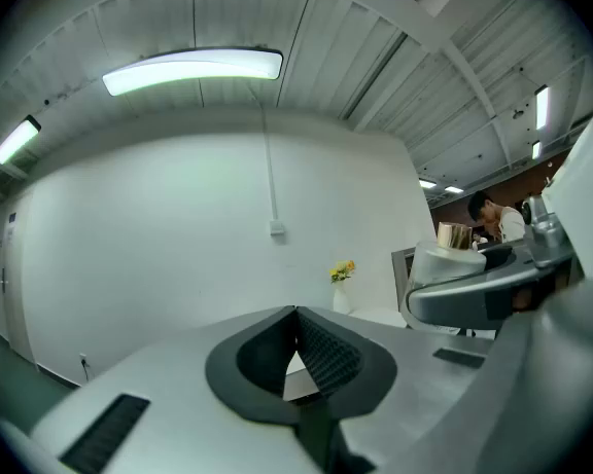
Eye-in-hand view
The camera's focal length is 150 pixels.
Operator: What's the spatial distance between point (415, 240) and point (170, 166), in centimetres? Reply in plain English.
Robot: Roughly 237.9 centimetres in a straight line.
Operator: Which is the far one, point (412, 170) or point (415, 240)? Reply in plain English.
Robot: Point (412, 170) sits farther back.
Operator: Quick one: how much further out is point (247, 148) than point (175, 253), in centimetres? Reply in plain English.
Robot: I'd say 28.3 centimetres.
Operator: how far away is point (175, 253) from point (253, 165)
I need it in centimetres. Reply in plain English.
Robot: roughly 82.0 centimetres
